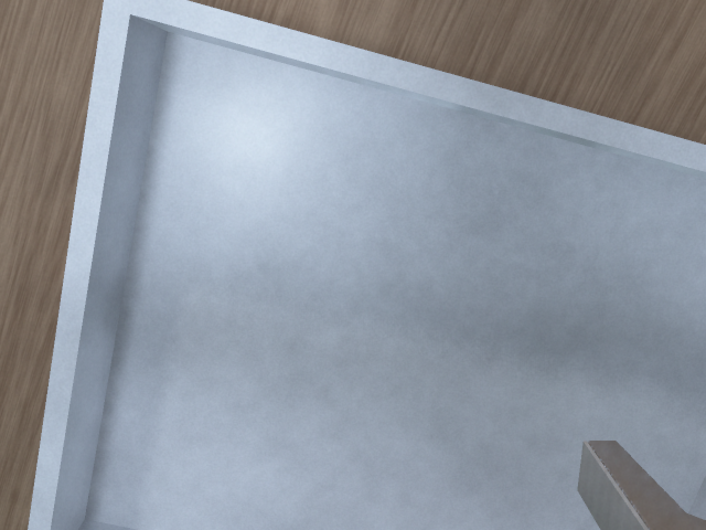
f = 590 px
I want to know how far pixel <499, 248> is from the camera. [cm]
22.9 cm.
I want to know how far the tray seen at <361, 293> is from the camera. [cm]
23.2 cm.
I want to know how far pixel <343, 221> is from the camera. [cm]
22.5 cm.
I want to know how far pixel <538, 407> is from the camera. [cm]
24.7 cm.
I want to know how far pixel <345, 155> is from the camera. [cm]
21.8 cm.
